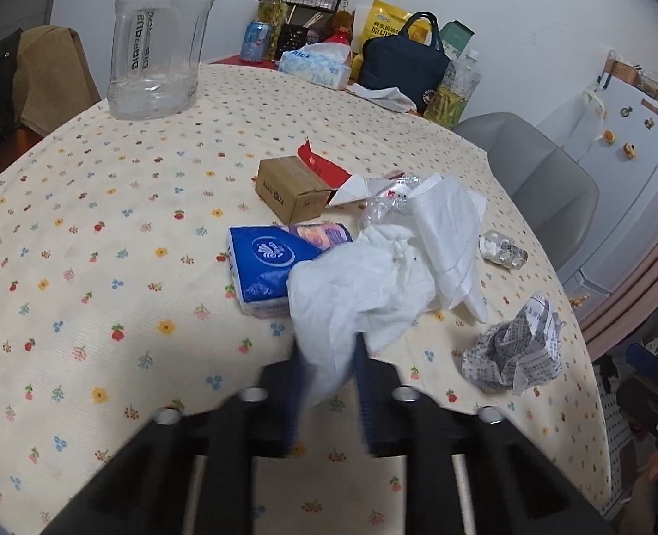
The distance from the camera to point x=466, y=173 is 0.41 meters.
Out of point x=455, y=239 and point x=225, y=381, the one further from the camera is point x=455, y=239.
From the lens, point x=183, y=297 is about 0.13 meters away.
Out of point x=284, y=373 and point x=315, y=421, closest to the camera is point x=284, y=373.
By my estimate, point x=293, y=194 is 0.17 meters from the camera.
